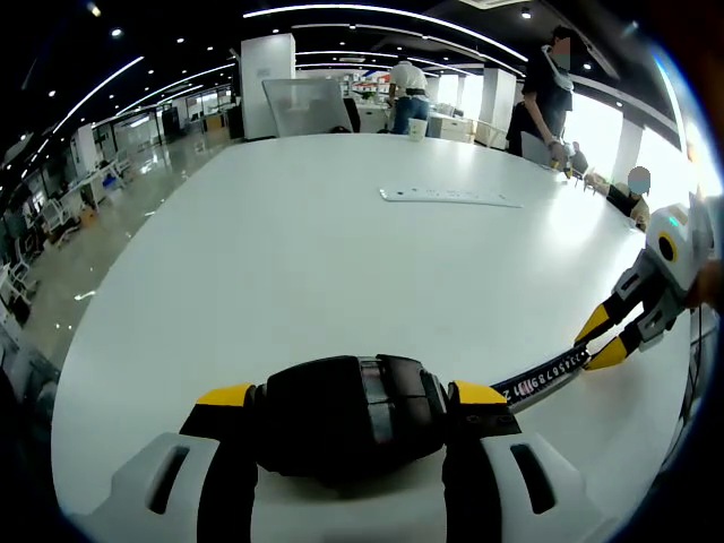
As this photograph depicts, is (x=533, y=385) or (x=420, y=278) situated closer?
(x=533, y=385)

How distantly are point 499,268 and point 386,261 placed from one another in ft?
0.46

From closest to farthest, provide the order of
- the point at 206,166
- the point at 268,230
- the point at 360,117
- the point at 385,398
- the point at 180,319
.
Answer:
the point at 385,398
the point at 180,319
the point at 268,230
the point at 206,166
the point at 360,117

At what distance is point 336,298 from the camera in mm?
211

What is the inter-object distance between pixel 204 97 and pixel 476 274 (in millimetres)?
6324

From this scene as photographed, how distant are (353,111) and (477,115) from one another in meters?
4.71

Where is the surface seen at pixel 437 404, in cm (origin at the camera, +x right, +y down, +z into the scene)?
(2.9, 4.7, 7.1)

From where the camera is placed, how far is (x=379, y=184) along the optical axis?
0.41m

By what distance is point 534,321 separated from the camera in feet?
0.62

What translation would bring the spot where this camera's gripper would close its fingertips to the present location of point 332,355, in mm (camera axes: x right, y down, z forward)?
(-22, 4, 54)

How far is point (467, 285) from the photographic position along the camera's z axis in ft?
0.74

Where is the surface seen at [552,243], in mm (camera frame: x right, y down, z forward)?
(335, -47, 300)

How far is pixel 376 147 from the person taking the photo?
2.038 ft

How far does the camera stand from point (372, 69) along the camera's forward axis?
434.5 cm

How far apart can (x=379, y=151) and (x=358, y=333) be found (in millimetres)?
563

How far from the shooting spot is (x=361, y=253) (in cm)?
25.7

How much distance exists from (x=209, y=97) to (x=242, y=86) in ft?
2.85

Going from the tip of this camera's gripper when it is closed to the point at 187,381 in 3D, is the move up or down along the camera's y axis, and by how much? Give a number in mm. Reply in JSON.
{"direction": "down", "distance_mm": 29}

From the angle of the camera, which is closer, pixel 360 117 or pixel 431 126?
pixel 360 117

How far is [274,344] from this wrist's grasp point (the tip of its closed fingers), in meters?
0.09

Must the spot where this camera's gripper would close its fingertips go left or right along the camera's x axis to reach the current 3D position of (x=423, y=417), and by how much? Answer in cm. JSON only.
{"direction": "right", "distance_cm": 1.8}

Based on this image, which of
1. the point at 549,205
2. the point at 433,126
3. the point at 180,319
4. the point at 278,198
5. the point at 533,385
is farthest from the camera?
the point at 433,126

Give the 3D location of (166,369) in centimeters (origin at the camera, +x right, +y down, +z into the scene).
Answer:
(-16.3, 8.4, 14.2)

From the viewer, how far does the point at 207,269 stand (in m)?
0.23

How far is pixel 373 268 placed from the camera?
0.787ft

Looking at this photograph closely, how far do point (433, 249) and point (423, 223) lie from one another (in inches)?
2.28

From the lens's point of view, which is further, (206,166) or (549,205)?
(206,166)
